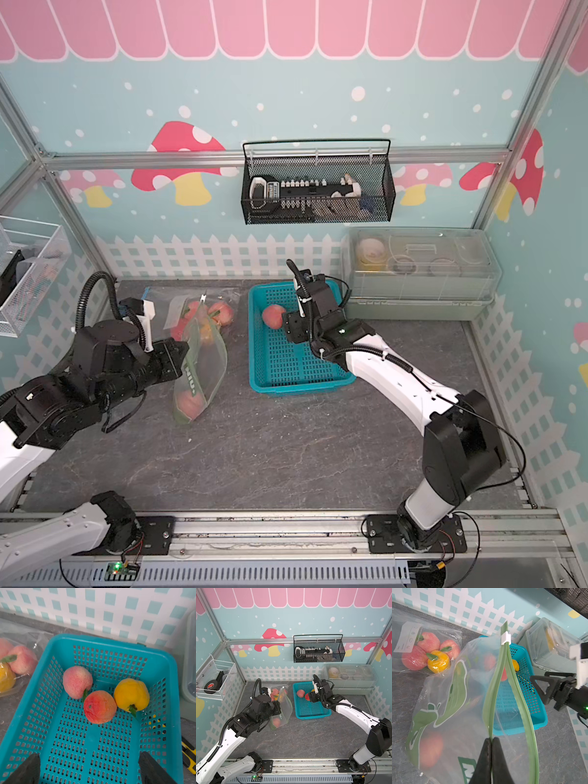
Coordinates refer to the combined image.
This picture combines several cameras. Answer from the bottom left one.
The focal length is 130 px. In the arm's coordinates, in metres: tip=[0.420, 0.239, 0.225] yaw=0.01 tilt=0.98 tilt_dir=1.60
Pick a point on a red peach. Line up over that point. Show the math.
Red peach: pixel (100, 706)
Spot straight below the gripper: (92, 767)
Error right in the picture ≈ 0.016 m
Error up in the picture ≈ 0.099 m
Picture right, in the arm's axes = (cos(yaw), sin(yaw)) = (cos(0.01), sin(0.01)) = (1.000, 0.010)
Picture up, in the arm's axes = (-sin(yaw), cos(yaw)) = (-0.010, 1.000)
Move = error right * picture right + error up * picture up = 0.016 * (1.000, 0.010) + 0.099 * (-0.010, 1.000) = (0.015, 0.099) m
New position = tip + move = (0.420, 0.239) + (0.015, 0.099) = (0.435, 0.338) m
Distance to move = sqrt(0.015^2 + 0.099^2) = 0.100 m
Lined up before the move (within 0.02 m)? 0.100 >= 0.02, so no
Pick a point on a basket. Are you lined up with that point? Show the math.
Basket: pixel (34, 698)
Spot straight below the gripper: (92, 767)
Error right in the picture ≈ -0.107 m
Error up in the picture ≈ 0.103 m
Picture right, in the arm's axes = (cos(yaw), sin(yaw)) = (cos(0.01), sin(0.01)) = (1.000, 0.010)
Picture up, in the arm's axes = (-sin(yaw), cos(yaw)) = (-0.010, 1.000)
Move = error right * picture right + error up * picture up = -0.107 * (1.000, 0.010) + 0.103 * (-0.010, 1.000) = (-0.108, 0.102) m
New position = tip + move = (0.420, 0.239) + (-0.108, 0.102) = (0.312, 0.341) m
Distance to move = sqrt((-0.108)^2 + 0.102^2) = 0.149 m
Lined up (within 0.02 m)? 0.149 >= 0.02, so no
